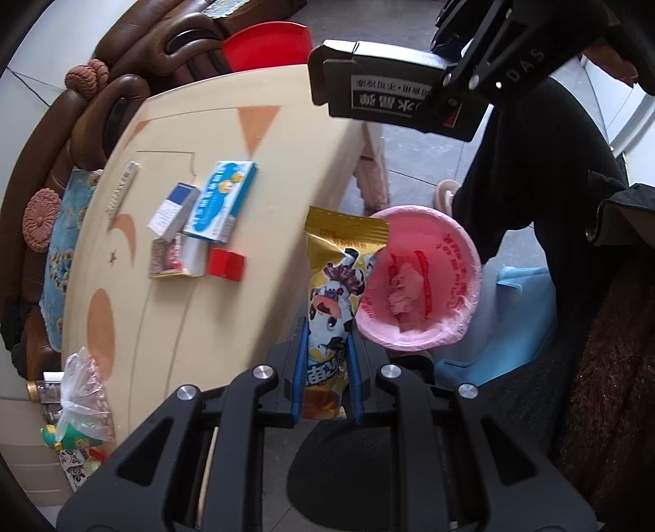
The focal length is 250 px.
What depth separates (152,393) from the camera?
0.295 metres

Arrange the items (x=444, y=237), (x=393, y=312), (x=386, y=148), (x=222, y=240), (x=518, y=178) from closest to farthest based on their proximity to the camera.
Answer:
1. (x=222, y=240)
2. (x=518, y=178)
3. (x=444, y=237)
4. (x=393, y=312)
5. (x=386, y=148)

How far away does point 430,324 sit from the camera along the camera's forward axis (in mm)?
512

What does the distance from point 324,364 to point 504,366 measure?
0.397 m

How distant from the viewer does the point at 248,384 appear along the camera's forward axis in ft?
0.228

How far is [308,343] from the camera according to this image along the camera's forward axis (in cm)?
10.2

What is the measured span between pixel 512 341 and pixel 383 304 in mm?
336

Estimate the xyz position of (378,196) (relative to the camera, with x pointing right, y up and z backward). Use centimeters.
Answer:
(13.3, 17.4, -63.2)

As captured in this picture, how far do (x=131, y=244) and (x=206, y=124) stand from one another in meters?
0.268

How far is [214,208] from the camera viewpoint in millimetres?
280

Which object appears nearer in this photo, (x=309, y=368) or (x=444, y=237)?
(x=309, y=368)

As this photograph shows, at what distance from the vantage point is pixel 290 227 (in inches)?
10.93

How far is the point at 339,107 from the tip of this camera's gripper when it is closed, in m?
0.137

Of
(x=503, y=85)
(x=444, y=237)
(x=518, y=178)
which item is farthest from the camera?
(x=444, y=237)

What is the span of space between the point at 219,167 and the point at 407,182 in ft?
1.956

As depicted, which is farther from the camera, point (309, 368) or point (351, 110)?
point (351, 110)

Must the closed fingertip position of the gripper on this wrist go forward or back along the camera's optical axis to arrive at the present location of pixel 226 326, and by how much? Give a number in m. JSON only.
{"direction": "forward", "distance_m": 0.146}

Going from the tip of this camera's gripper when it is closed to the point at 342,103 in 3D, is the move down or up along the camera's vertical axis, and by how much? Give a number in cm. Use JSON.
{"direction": "up", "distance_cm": 13.7}

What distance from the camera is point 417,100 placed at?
12.2cm

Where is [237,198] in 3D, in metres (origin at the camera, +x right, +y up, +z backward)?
(-0.110, 0.079, -0.286)

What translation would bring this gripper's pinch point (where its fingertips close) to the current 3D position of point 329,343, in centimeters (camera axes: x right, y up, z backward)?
(0.1, 0.1, 2.8)

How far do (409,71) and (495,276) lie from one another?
2.249 feet

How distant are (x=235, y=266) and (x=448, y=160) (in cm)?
74.6

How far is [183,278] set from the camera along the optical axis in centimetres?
31.1

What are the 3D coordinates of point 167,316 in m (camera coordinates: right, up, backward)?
(-0.233, -0.078, -0.308)

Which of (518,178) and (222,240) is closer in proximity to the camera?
(222,240)

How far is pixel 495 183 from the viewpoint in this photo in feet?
1.238
